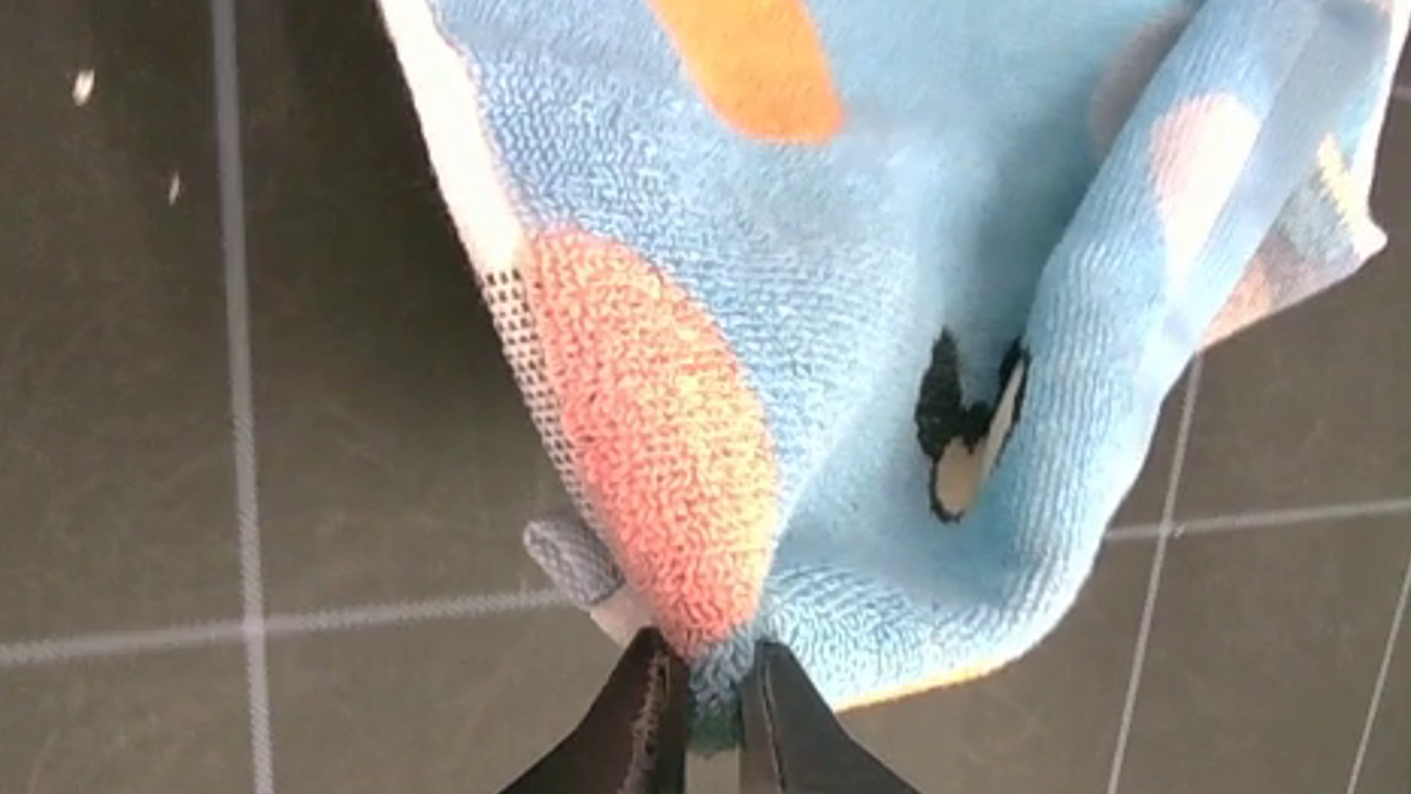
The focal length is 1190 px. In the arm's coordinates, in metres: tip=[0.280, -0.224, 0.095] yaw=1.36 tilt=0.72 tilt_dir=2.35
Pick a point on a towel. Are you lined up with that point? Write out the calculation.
Towel: pixel (873, 122)
Going straight down, the gripper lands at: (518, 495)
Offset right in the image: about 0.061 m
Offset up in the image: about 0.067 m
Image right, in the arm's axes = (cos(yaw), sin(yaw)) = (cos(1.36), sin(1.36)) = (0.209, 0.978)
Image up, in the arm's axes = (-sin(yaw), cos(yaw)) = (-0.978, 0.209)
Move = offset right * image right + offset up * image up = 0.061 * (0.209, 0.978) + 0.067 * (-0.978, 0.209) = (-0.053, 0.074) m
New position = tip + move = (0.280, -0.224) + (-0.053, 0.074) = (0.227, -0.150) m
Length of the move = sqrt((-0.053)^2 + 0.074^2) = 0.091 m
Lined up (within 0.02 m)? 0.091 >= 0.02, so no
